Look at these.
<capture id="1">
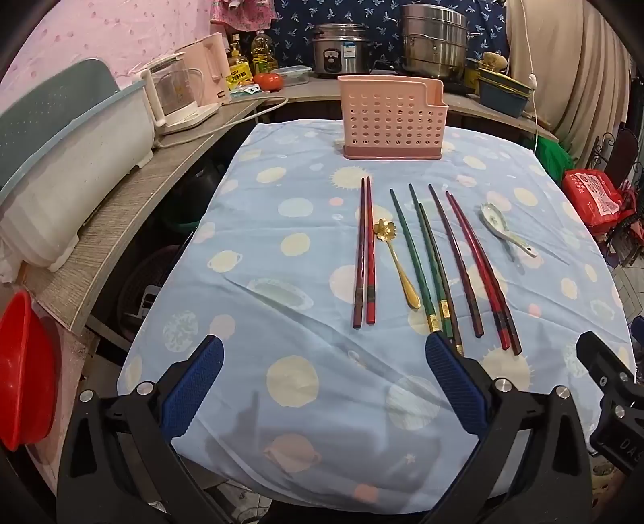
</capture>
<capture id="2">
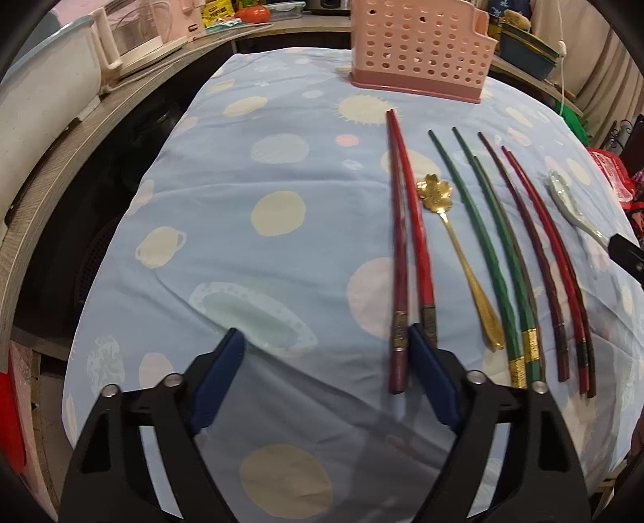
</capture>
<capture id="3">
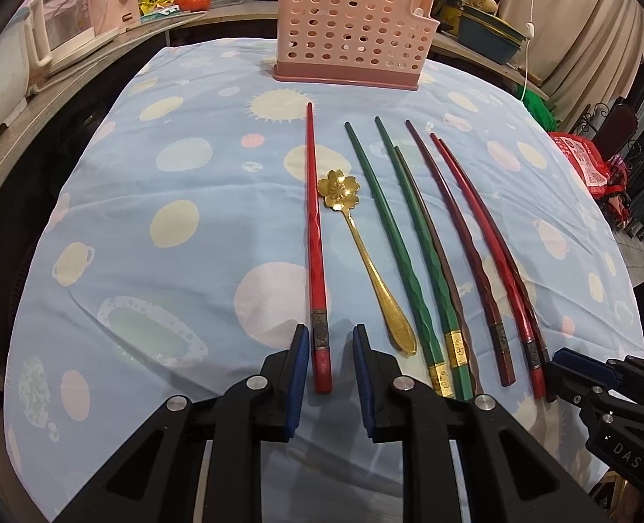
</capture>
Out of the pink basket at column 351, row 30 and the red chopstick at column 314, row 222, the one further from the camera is the pink basket.
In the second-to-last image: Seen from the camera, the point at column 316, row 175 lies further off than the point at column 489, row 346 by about 6.1 centimetres.
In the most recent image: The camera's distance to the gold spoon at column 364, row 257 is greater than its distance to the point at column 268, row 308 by 2.0 centimetres.
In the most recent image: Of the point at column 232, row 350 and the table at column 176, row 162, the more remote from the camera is the table at column 176, row 162.
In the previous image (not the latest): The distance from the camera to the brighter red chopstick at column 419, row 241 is 13.8 centimetres.
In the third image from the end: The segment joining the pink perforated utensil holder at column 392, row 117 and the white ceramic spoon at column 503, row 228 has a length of 24.2 centimetres.
